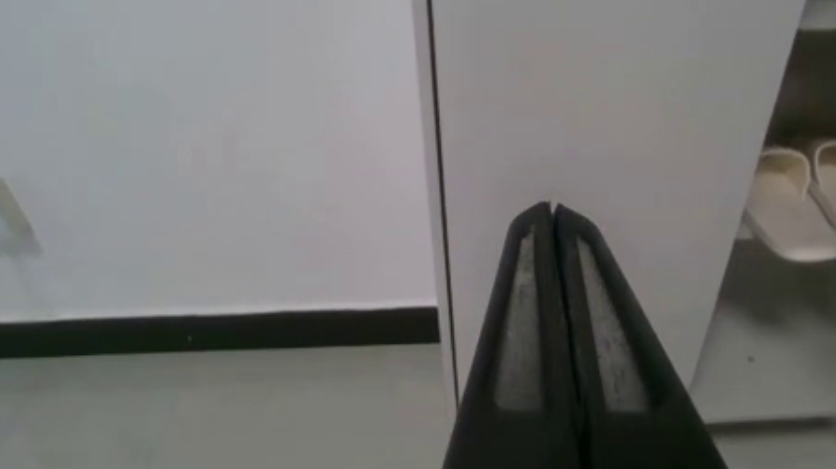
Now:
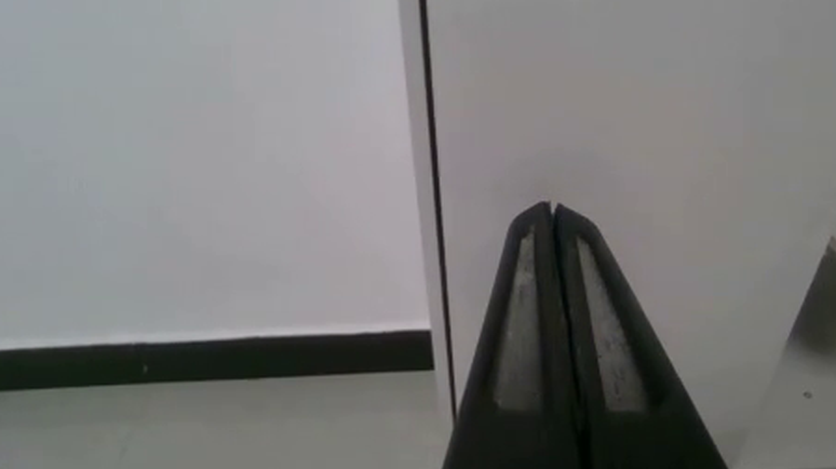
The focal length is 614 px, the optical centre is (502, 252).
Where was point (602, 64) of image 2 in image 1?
[561, 93]
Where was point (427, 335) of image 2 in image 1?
[434, 312]
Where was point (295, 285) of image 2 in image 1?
[321, 266]
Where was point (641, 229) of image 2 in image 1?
[595, 212]
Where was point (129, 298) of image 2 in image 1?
[180, 276]
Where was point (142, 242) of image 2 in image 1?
[194, 228]
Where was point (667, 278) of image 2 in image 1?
[617, 250]
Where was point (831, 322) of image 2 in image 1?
[776, 300]
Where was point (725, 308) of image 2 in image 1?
[664, 274]
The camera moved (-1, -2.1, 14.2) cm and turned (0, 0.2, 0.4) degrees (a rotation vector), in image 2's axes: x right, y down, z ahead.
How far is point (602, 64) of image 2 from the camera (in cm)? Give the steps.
Same point in image 1: (561, 93)
Lens distortion: small
Corrected for the turn = (561, 93) rotated by (0, -0.2, -0.4) degrees = (558, 93)
Parallax in x = 558 - 602 = -44 px
Pixels from centre = 558 - 502 = 56 px
Depth = (focal length * move right - pixels from centre * move ahead) / parallax = (614 * (-1) - 56 * 14.2) / (-44) = (-614 - 795.2) / (-44) = -1409.2 / (-44) = 32.0 cm
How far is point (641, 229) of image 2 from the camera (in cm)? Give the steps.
Same point in image 1: (595, 212)
Lens distortion: small
Corrected for the turn = (595, 212) rotated by (0, -0.2, -0.4) degrees = (593, 211)
Parallax in x = 593 - 641 = -48 px
Pixels from centre = 593 - 502 = 91 px
Depth = (focal length * move right - pixels from centre * move ahead) / parallax = (614 * (-1) - 91 * 14.2) / (-48) = (-614 - 1292.2) / (-48) = -1906.2 / (-48) = 39.7 cm
